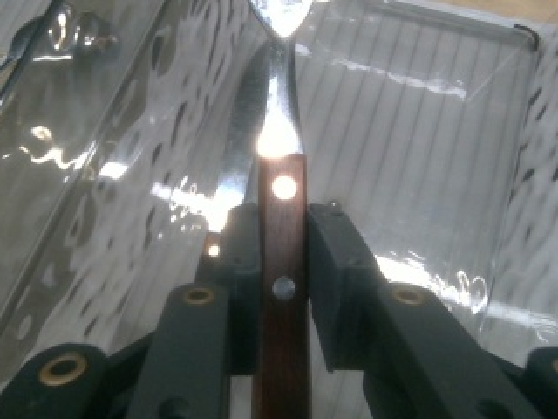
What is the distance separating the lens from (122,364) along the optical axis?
60 mm

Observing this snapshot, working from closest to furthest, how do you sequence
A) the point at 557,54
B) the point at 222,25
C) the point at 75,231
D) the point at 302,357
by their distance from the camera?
the point at 302,357 < the point at 75,231 < the point at 222,25 < the point at 557,54

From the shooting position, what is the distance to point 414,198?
0.599 feet

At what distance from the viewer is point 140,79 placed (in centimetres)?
11.8

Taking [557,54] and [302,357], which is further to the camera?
[557,54]

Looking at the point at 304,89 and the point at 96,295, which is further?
the point at 304,89

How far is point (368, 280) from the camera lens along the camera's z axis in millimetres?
73

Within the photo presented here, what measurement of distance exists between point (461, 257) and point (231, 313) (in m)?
0.14

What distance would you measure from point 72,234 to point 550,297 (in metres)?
0.16

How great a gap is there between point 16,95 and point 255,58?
120mm

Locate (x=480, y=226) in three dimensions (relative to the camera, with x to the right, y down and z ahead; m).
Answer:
(0.091, 0.008, 0.180)

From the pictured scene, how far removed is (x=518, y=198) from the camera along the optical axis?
17.6 centimetres

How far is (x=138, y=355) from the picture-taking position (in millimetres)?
62

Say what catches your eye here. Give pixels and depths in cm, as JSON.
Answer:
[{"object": "wooden-handled metal utensil", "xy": [281, 217], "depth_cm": 9.1}]

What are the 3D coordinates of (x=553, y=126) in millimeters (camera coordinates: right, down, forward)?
(116, -35, 170)

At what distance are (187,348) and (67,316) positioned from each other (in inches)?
3.39

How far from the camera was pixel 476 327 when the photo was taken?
0.549 ft

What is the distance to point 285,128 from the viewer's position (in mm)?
92
